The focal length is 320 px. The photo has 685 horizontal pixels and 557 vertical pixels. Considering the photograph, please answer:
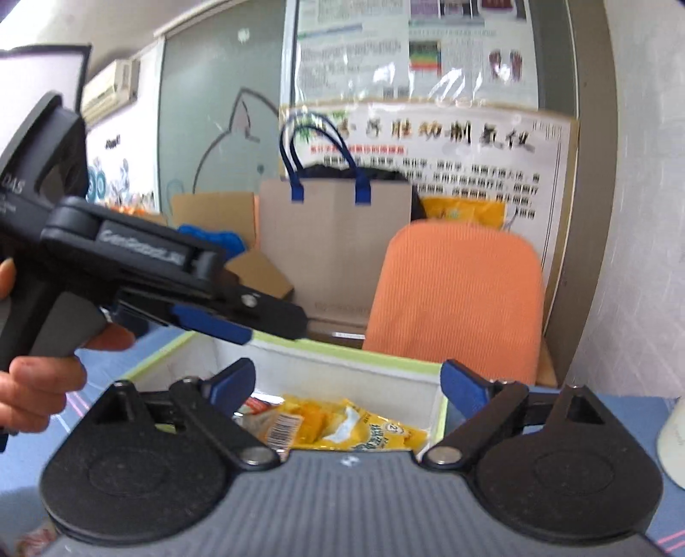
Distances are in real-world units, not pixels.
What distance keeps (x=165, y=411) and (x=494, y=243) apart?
644 millimetres

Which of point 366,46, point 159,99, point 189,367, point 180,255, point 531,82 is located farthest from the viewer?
point 159,99

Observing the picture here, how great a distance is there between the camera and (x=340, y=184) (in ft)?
2.522

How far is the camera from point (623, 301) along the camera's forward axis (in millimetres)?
589

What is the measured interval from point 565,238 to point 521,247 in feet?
1.195

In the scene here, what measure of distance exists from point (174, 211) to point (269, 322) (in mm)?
985

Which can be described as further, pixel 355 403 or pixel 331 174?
pixel 331 174

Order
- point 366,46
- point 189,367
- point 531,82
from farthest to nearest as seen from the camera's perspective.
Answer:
point 366,46 > point 531,82 > point 189,367

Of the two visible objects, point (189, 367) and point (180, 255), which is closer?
point (180, 255)

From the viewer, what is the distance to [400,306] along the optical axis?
0.661 metres

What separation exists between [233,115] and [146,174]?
73.6 cm

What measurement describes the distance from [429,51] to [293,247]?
0.720 metres

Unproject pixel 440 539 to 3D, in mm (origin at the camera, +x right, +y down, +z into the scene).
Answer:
(13, 37, 35)

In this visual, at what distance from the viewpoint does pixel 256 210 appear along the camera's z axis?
33.47 inches

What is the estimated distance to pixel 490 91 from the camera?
0.727 meters

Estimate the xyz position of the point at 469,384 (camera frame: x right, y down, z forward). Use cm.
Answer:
(4.2, 3.5, 10.7)

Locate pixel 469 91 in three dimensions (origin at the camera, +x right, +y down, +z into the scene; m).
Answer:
(0.337, -0.562, 0.753)

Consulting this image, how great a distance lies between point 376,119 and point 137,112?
1.453 meters

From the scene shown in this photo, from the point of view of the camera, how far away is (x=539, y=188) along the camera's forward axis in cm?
78.4

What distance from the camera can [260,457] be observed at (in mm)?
55

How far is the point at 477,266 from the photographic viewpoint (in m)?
0.611

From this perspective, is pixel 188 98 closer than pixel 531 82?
No

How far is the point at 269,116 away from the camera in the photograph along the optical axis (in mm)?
1050
